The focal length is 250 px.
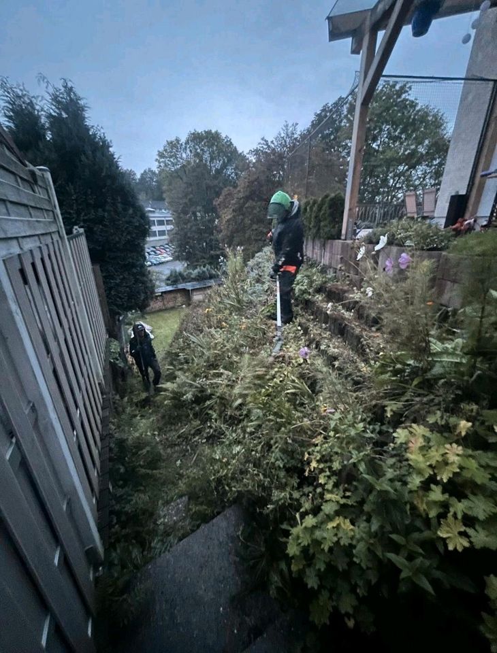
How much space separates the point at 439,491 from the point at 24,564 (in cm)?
156

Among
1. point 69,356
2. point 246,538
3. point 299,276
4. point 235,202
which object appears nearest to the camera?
point 246,538

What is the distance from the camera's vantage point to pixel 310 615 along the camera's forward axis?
1.11m

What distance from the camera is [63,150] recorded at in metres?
4.86

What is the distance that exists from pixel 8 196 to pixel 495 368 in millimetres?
2777

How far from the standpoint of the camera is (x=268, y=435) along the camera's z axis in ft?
6.63

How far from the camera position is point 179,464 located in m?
2.60

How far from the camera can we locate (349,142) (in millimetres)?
8688

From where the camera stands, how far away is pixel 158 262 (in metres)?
26.7

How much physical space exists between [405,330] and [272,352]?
1.57 m

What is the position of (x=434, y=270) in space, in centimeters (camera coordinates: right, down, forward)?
(174, -52, 233)

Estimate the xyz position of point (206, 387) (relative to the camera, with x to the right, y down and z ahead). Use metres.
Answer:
(-0.55, 0.80, 3.30)

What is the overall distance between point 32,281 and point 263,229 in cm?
1060

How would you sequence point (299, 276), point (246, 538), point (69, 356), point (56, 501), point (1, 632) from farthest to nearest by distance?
1. point (299, 276)
2. point (69, 356)
3. point (246, 538)
4. point (56, 501)
5. point (1, 632)

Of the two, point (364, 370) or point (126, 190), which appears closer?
point (364, 370)

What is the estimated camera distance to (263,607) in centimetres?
143

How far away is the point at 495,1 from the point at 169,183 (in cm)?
1940

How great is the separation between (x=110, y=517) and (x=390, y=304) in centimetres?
283

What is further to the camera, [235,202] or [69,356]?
[235,202]

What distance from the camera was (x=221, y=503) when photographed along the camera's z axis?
1987 mm

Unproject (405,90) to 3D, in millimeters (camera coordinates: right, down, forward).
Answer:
(3257, -4896, 5195)

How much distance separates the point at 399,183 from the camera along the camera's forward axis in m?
8.70

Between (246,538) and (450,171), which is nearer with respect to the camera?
(246,538)
